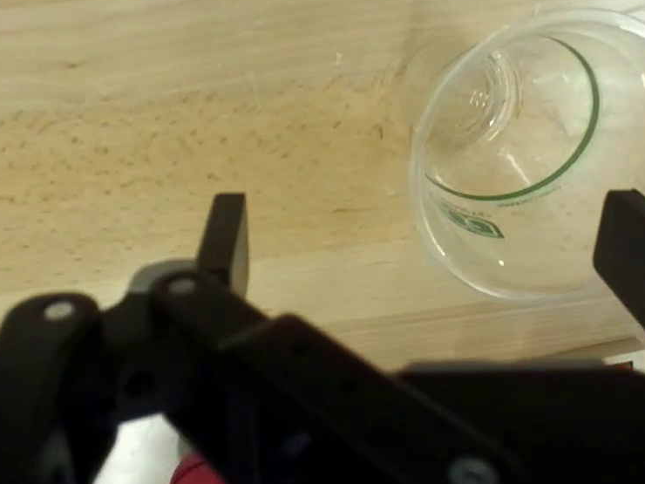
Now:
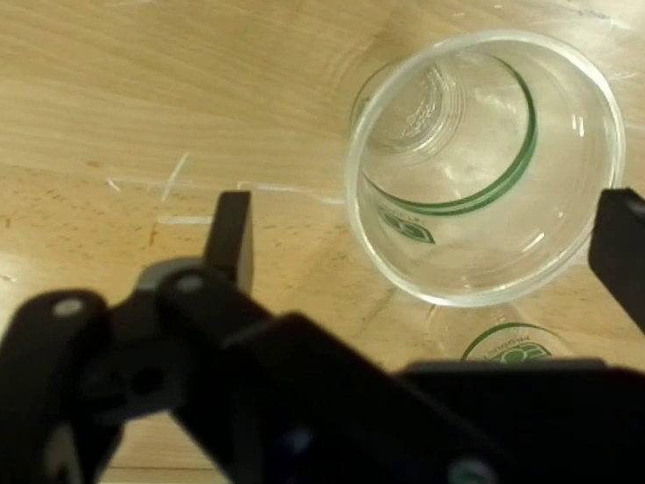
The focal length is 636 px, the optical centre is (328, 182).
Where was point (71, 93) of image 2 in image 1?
out of view
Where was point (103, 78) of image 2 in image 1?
out of view
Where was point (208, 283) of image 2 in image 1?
on the gripper
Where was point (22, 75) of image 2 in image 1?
out of view
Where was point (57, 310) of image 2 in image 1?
on the gripper
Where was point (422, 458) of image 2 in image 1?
on the gripper
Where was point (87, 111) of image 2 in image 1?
out of view
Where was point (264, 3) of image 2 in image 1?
out of view
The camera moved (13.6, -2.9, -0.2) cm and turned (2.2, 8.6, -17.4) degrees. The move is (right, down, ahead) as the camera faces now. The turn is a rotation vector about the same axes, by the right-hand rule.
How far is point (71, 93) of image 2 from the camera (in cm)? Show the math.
Match in image 1: out of view, so can't triangulate
Depth ≈ 28.6 cm
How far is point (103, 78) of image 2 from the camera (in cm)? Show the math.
Match in image 1: out of view, so can't triangulate
Depth ≈ 28.6 cm
